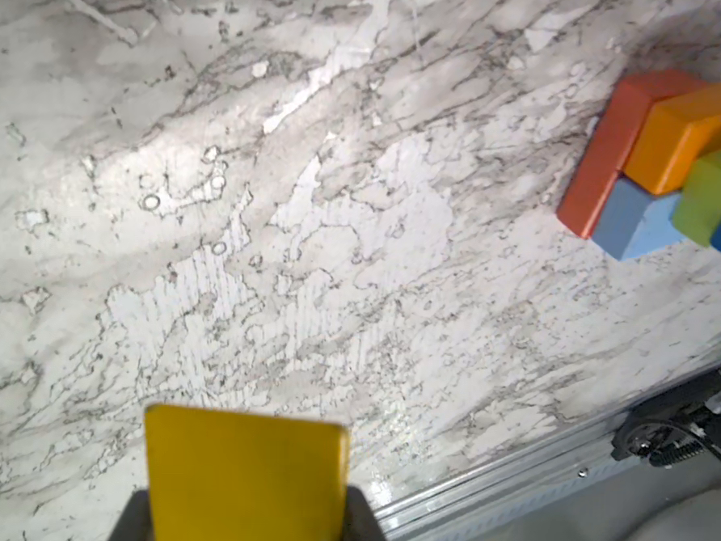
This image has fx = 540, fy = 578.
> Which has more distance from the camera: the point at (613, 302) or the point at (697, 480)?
the point at (697, 480)
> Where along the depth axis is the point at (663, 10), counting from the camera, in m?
0.20 m
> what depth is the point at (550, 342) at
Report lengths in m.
0.34 m
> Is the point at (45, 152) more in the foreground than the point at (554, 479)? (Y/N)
Y
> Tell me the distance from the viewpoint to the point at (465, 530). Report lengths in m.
0.49 m
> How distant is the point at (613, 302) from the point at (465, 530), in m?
0.24 m
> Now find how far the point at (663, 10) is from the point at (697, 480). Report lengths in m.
0.70 m
